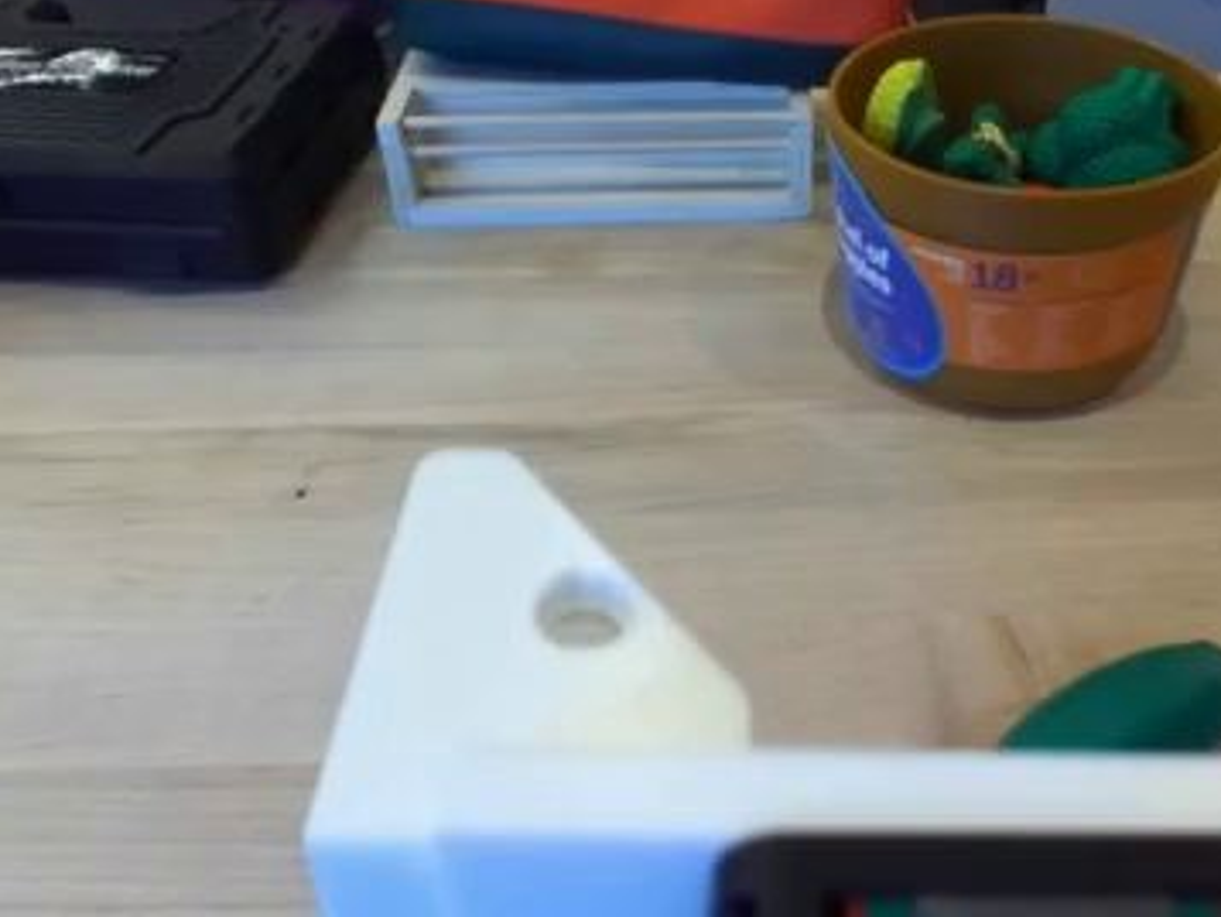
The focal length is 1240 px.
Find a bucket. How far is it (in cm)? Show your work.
Pixel: (1007, 282)
Edges: (833, 183), (1190, 243)
Size in the image = √((1190 - 833)² + (243 - 183)²) = 362 px
Physical size ≈ 11.9 cm
Depth = focal length · physical size / size in the image = 1240 · 11.9 / 362 = 40.8 cm
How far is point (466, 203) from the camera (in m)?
0.553
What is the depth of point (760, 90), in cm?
54.3
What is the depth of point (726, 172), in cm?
55.8
